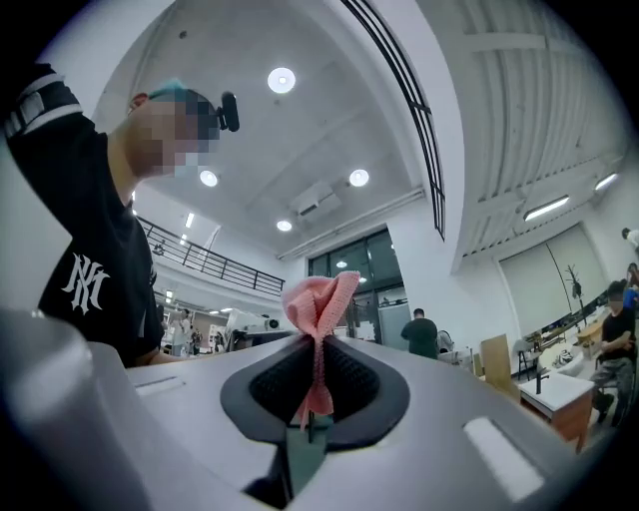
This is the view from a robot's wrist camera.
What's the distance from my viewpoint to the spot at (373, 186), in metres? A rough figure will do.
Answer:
Approx. 4.99 metres.
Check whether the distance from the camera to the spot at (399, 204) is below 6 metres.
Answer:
Yes.
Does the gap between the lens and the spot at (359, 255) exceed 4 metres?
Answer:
Yes.
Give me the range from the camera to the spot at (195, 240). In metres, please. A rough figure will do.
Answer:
Approx. 6.45 metres.
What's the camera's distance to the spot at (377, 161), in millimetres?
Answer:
Approx. 4233 millimetres.
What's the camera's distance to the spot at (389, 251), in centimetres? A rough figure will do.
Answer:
Approx. 464 centimetres.
